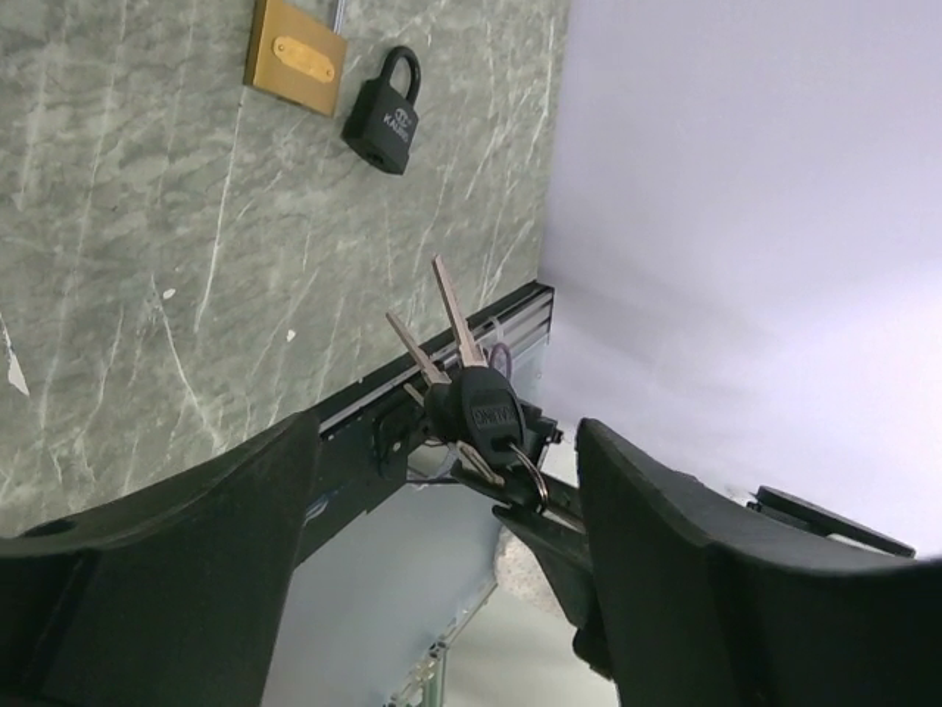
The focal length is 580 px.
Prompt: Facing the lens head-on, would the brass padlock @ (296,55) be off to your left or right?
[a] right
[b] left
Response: [a]

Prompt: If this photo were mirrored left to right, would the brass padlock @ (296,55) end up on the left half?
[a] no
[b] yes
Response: [a]

